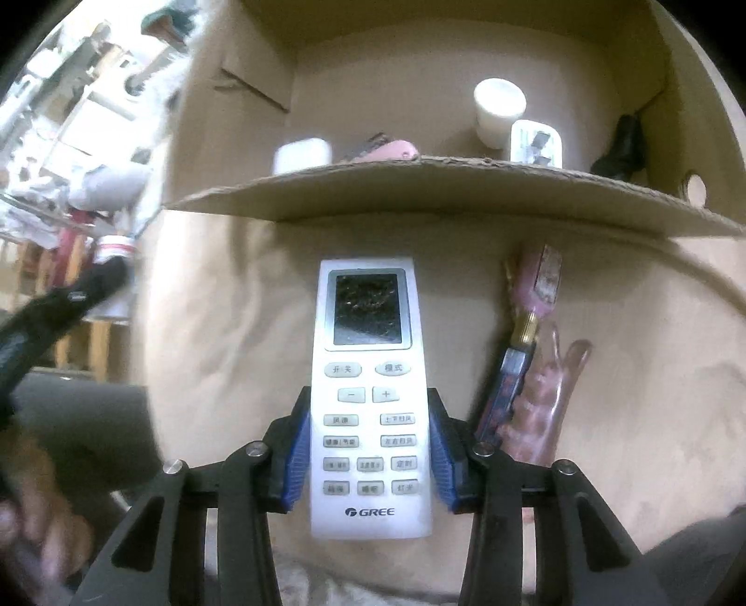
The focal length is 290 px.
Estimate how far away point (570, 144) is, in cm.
12.7
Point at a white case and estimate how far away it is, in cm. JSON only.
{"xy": [338, 516], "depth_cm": 8.2}
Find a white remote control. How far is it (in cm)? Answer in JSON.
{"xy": [369, 386], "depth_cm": 10.3}
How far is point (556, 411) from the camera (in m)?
0.114
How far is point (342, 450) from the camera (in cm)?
9.3
